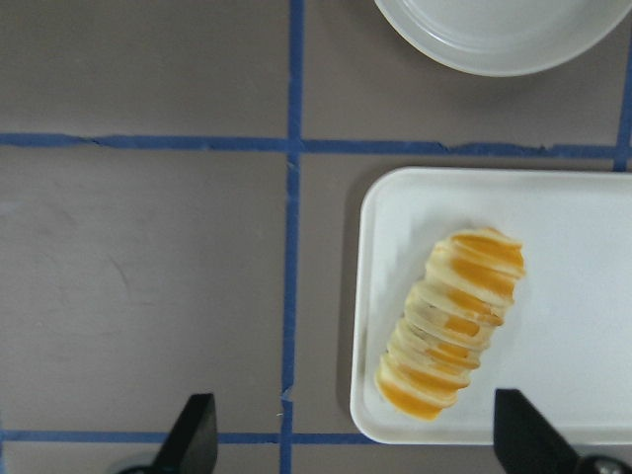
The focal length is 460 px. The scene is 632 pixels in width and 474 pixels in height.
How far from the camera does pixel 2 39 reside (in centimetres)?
30.9

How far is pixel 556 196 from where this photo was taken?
337 millimetres

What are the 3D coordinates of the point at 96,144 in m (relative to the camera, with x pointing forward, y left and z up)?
(0.325, 0.157, 0.066)

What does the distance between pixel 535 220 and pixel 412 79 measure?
139mm

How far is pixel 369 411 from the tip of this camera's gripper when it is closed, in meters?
0.230

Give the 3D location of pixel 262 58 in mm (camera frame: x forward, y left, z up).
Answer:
(314, 38, 122)

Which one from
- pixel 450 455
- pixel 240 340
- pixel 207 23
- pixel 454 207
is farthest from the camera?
pixel 450 455

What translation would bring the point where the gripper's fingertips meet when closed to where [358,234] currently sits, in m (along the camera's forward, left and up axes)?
(0.183, -0.019, 0.060)

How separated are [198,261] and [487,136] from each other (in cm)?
23.0

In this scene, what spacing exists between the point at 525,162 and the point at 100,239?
31.8cm

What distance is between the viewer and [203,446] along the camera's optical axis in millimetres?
131

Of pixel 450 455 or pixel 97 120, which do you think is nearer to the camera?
pixel 97 120

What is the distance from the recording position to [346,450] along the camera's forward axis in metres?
0.385

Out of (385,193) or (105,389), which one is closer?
(385,193)

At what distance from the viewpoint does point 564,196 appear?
1.106 ft

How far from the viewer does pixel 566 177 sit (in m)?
0.334

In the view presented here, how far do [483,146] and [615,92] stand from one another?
0.099m

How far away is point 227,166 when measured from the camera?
0.330m

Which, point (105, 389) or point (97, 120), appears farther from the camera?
point (105, 389)

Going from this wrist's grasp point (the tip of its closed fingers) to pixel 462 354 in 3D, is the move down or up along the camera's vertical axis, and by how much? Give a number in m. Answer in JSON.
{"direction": "down", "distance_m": 0.024}

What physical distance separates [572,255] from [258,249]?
0.779 ft

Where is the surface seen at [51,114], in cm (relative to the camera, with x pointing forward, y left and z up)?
(32.0, 18.6, 8.6)

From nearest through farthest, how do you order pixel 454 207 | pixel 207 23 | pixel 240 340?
pixel 207 23 < pixel 454 207 < pixel 240 340

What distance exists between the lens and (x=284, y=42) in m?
0.312

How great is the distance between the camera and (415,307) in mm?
332

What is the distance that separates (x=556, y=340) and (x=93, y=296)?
0.362 meters

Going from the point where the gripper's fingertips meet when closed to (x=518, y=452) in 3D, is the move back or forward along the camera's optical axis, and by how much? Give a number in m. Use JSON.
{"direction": "back", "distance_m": 0.033}
